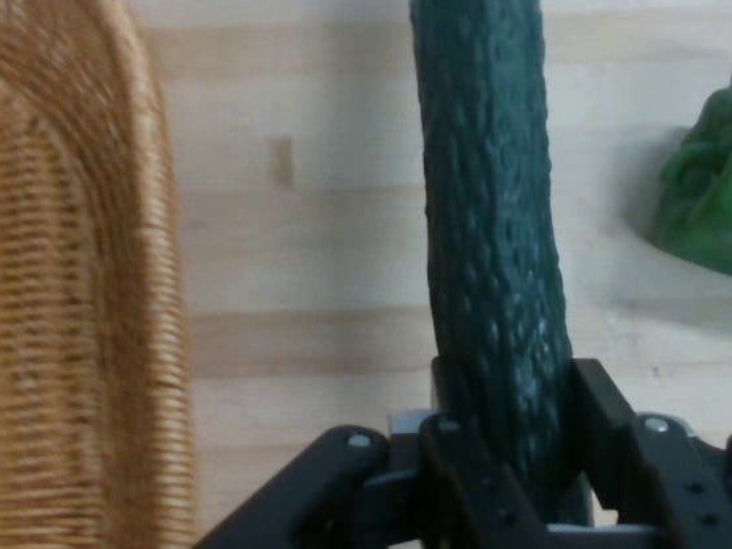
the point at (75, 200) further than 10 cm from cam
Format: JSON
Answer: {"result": true}
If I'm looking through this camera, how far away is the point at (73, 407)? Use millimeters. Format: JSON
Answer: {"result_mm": 286}
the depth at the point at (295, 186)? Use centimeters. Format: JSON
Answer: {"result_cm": 30.9}
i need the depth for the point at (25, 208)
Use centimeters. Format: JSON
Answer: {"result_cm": 30.4}
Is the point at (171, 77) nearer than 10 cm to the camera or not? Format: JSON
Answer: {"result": false}
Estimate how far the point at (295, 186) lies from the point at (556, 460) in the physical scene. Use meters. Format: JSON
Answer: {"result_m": 0.180}
